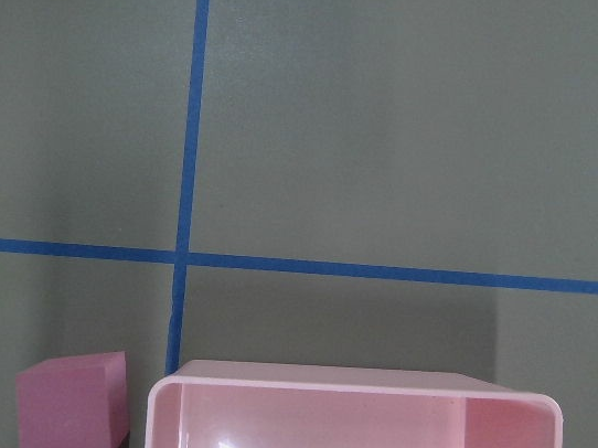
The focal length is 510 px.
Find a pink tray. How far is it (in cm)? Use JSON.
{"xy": [241, 430], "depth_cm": 40.0}
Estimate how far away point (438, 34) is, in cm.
42.2
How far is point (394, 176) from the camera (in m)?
0.416
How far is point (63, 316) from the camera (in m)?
0.401
